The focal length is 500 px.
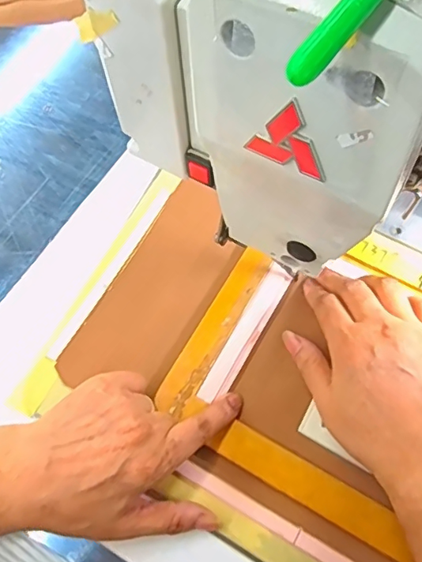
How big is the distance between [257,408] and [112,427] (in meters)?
0.11

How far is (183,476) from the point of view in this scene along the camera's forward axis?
34.3cm

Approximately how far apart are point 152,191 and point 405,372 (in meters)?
0.25

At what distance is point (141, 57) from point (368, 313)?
211mm

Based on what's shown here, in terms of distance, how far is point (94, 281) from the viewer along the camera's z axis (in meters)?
0.40

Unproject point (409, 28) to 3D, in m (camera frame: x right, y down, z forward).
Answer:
(0.063, -0.081, 0.157)

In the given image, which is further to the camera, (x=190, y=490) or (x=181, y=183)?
(x=181, y=183)

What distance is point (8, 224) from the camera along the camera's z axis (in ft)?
1.42

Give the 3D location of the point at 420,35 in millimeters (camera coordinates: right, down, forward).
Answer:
(67, -79, 157)

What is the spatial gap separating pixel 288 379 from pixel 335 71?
24.7cm

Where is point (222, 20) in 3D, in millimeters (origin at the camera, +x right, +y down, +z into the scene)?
(4, -93, 178)

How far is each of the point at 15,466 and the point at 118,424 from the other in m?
0.06

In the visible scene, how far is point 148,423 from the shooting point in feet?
0.99

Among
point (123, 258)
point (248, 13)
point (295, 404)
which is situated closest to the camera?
point (248, 13)

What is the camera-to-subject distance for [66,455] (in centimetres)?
29.4

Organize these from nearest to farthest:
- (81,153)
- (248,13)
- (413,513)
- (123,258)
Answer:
(248,13) < (413,513) < (123,258) < (81,153)

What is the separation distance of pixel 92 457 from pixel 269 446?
12.3 centimetres

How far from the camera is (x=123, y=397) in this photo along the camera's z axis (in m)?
0.31

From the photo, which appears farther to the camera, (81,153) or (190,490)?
(81,153)

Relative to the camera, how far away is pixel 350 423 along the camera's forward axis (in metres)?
0.31

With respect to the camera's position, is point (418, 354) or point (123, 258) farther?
point (123, 258)

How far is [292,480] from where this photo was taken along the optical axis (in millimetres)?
337

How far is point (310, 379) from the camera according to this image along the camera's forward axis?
34.6 cm
